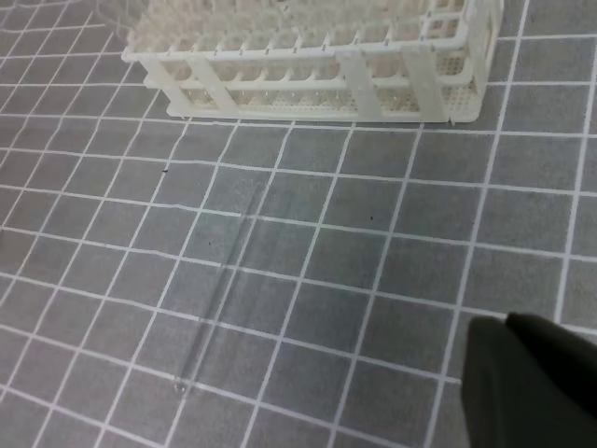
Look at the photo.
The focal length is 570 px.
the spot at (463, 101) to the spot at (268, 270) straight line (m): 0.158
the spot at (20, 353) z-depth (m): 0.405
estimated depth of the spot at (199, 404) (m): 0.335
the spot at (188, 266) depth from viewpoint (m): 0.387
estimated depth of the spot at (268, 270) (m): 0.362
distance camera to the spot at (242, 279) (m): 0.366
